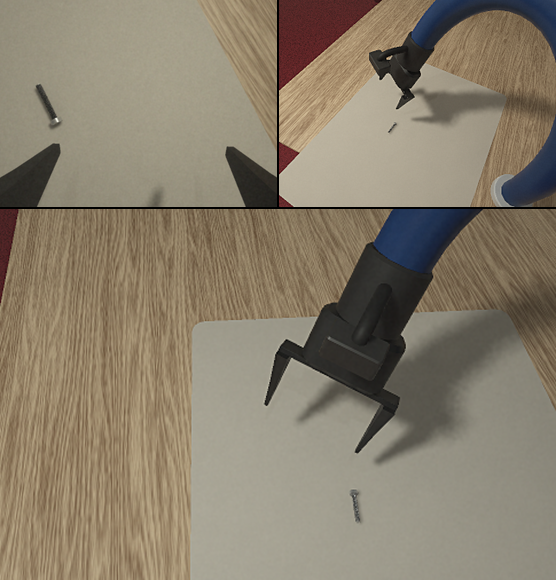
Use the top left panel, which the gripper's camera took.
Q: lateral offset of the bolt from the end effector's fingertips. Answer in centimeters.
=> Left: 7.9 cm.
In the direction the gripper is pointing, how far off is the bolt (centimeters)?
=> 5.6 cm.
